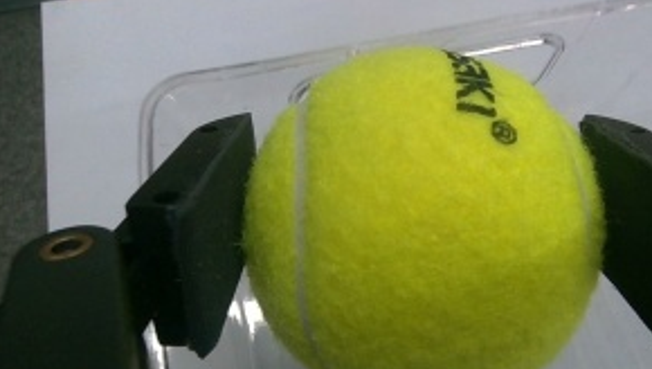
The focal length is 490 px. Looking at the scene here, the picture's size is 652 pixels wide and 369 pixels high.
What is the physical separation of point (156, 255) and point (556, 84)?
0.611 ft

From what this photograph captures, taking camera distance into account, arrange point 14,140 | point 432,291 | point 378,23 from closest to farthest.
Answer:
point 432,291, point 378,23, point 14,140

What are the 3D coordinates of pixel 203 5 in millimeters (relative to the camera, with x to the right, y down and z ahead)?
(-57, -85, 240)

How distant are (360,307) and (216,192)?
3.3 cm

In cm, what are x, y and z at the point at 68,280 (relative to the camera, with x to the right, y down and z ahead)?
(-3.5, 1.3, 7.2)

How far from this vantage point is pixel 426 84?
0.084 meters

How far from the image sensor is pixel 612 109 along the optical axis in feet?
0.651

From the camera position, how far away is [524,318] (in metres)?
0.077

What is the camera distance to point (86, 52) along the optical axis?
233 millimetres

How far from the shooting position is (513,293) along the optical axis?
0.075m

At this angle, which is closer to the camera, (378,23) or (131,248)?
(131,248)

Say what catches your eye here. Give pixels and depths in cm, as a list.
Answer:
- yellow tennis ball (419, 226): 7.4 cm

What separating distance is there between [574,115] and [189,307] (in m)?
0.180

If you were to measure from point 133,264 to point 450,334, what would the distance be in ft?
0.171

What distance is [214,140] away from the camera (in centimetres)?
9.9

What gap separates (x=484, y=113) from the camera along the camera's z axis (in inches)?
3.14

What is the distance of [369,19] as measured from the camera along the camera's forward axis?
224 mm

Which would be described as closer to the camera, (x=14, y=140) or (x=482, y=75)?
(x=482, y=75)
